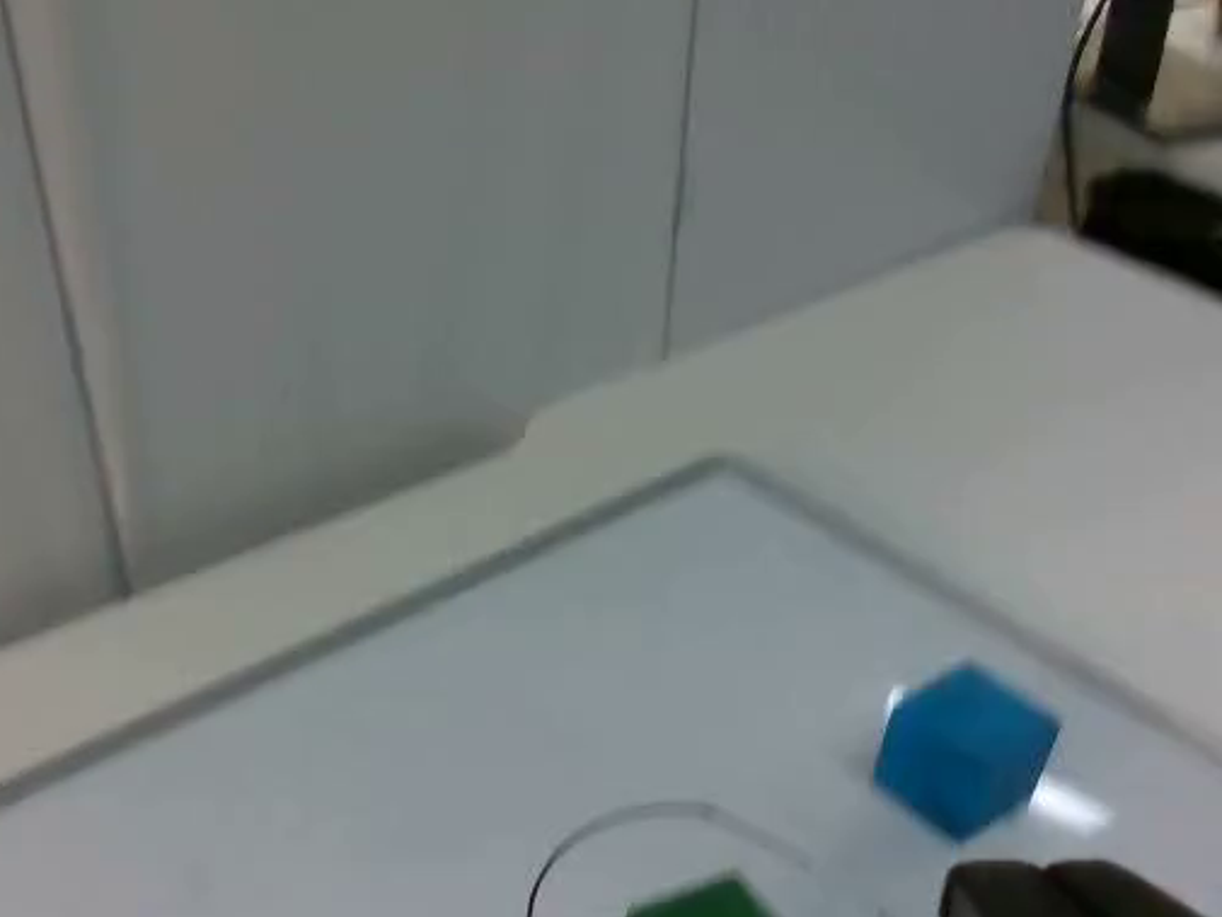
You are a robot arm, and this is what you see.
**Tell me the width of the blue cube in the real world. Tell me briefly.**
Just about 0.072 m.

